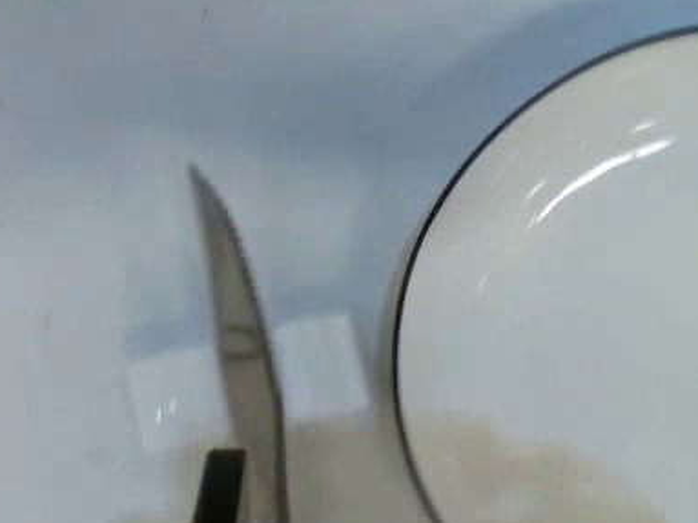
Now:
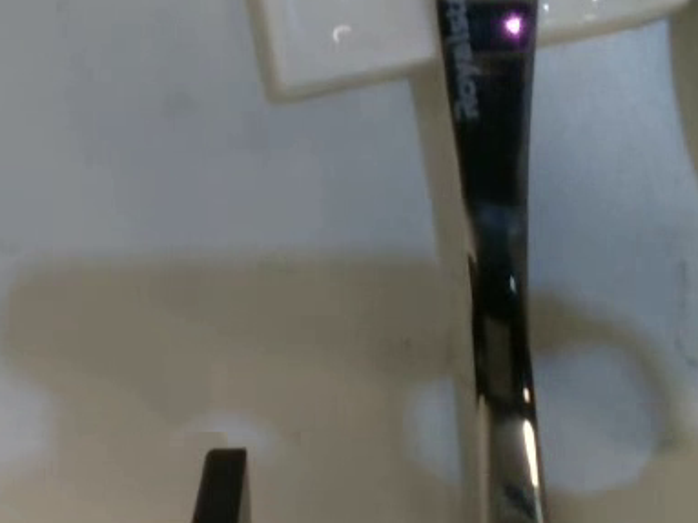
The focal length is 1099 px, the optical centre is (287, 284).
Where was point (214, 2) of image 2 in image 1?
[113, 399]
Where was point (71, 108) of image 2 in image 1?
[32, 462]
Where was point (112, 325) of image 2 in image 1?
out of view
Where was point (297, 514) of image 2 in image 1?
out of view
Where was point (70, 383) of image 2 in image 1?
out of view
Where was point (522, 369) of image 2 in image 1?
out of view
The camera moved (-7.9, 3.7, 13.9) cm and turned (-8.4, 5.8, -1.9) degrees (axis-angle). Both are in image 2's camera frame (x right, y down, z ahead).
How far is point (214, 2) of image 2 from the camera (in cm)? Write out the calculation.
Match in image 1: (113, 399)
Lens distortion: small
Without the rotation = (113, 399) rotated by (8.4, -5.8, 1.9) degrees = (-4, 230)
Parallax in y = 230 - 2 = 228 px
Pixels from centre = 230 - 284 = -54 px
Depth = (focal length · move down - pixels from centre · move ahead) / parallax = (1099 · 3.7 - (-54) · 13.9) / 228 = (4066.3 - (-750.6)) / 228 = 4816.9 / 228 = 21.1 cm
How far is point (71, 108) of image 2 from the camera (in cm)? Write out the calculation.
Match in image 1: (32, 462)
Lens distortion: small
Without the rotation = (32, 462) rotated by (8.4, -5.8, 1.9) degrees = (-88, 292)
Parallax in y = 292 - 108 = 184 px
Pixels from centre = 292 - 284 = 8 px
Depth = (focal length · move down - pixels from centre · move ahead) / parallax = (1099 · 3.7 - 8 · 13.9) / 184 = (4066.3 - 111.2) / 184 = 3955.1 / 184 = 21.5 cm
